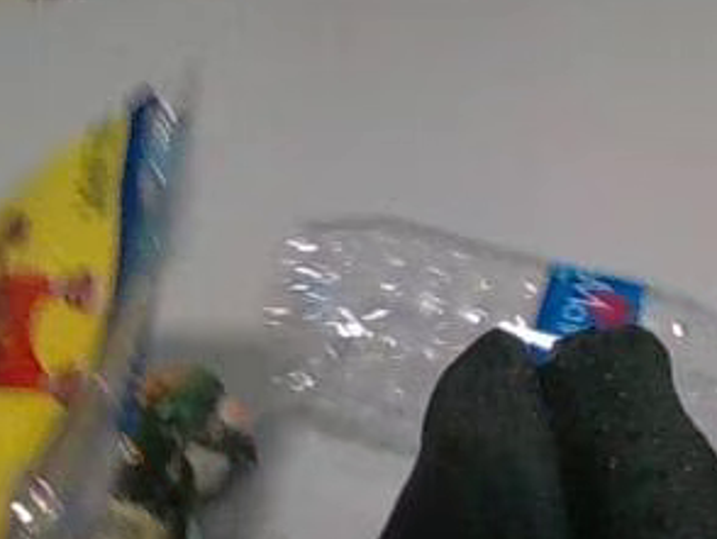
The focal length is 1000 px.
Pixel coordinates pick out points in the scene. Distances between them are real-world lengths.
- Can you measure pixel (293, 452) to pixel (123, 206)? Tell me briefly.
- It's about 0.105 m.
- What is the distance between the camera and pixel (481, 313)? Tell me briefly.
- Looks like 0.263 m.
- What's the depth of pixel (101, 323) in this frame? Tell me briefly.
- About 0.200 m.
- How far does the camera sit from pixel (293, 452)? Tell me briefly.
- That's 0.283 m.
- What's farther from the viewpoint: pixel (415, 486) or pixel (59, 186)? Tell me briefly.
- Pixel (59, 186) sits farther back.
